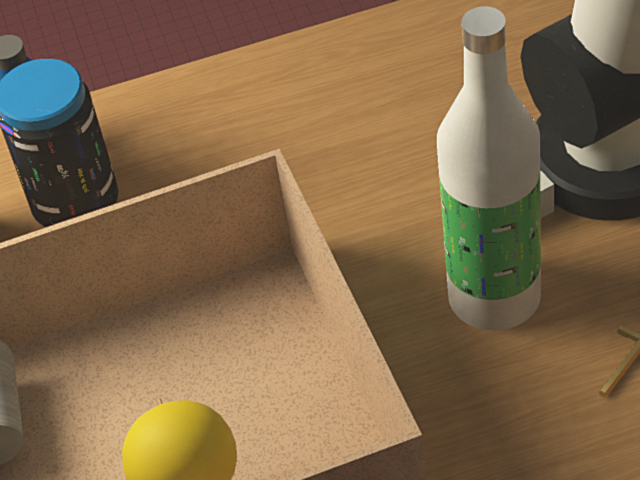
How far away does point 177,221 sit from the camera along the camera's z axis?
1.331 m

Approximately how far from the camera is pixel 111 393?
1.326 m

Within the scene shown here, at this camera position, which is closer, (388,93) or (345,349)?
(345,349)

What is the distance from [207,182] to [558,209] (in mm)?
309

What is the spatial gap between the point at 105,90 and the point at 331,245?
0.990 ft

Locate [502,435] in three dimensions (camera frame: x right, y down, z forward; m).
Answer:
(0.140, 0.150, 1.264)

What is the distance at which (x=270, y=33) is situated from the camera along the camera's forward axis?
2.514 m

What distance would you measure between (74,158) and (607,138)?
0.444 metres

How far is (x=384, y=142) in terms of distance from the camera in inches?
58.20

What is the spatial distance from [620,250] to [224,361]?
342mm

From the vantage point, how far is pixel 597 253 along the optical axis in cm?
137.0

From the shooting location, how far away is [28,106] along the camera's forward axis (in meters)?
1.350

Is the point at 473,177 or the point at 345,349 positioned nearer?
the point at 473,177

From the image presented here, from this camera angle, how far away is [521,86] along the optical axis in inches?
59.28

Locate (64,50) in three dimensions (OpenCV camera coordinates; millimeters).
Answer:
(-395, -293, 2539)

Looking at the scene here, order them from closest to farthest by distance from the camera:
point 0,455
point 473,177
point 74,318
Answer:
point 473,177, point 0,455, point 74,318

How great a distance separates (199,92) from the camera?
1.546 m
